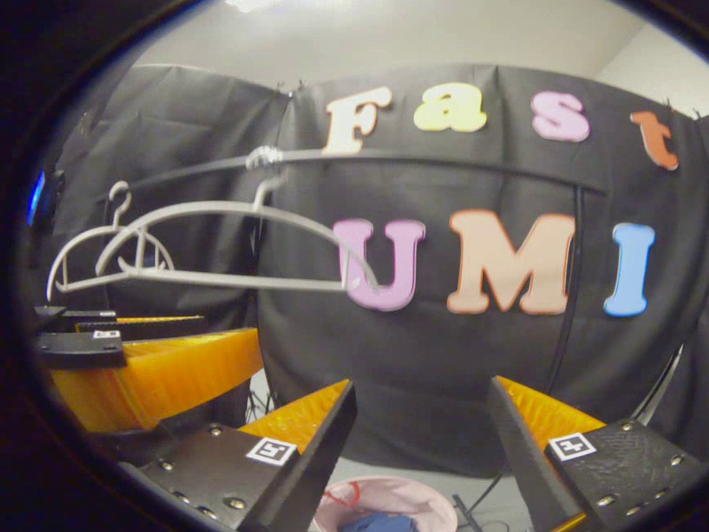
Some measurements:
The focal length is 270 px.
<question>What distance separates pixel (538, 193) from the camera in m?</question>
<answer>In this image, the depth of pixel (538, 193) is roughly 0.549 meters.</answer>
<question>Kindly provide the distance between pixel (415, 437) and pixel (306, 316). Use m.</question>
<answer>Straight-line distance, pixel (415, 437) to pixel (306, 316): 0.621 meters.</answer>
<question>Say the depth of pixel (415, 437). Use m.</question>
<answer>The distance between the lens and pixel (415, 437) is 0.719 meters.</answer>
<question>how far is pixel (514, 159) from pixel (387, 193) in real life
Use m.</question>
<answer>The distance of pixel (387, 193) from pixel (514, 159) is about 0.399 meters.</answer>
